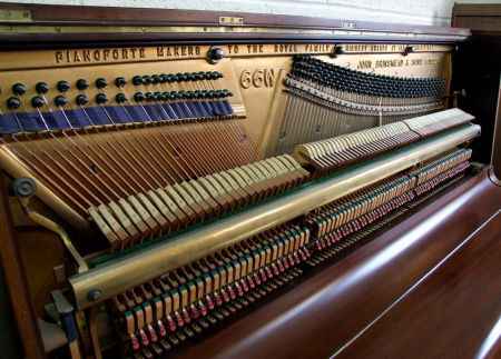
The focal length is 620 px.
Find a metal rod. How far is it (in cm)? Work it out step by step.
Pixel: (253, 221)
Endpoints: (76, 295), (477, 128)
Apparent size = sqrt((477 - 76)^2 + (295 - 128)^2) = 434 px
Physical size: about 96.0 cm
Depth = focal length * physical size / apparent size = 620 * 96.0 / 434 = 137.1 cm
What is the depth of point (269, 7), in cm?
210.4
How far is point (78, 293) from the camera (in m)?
1.17
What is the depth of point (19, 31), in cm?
115.1
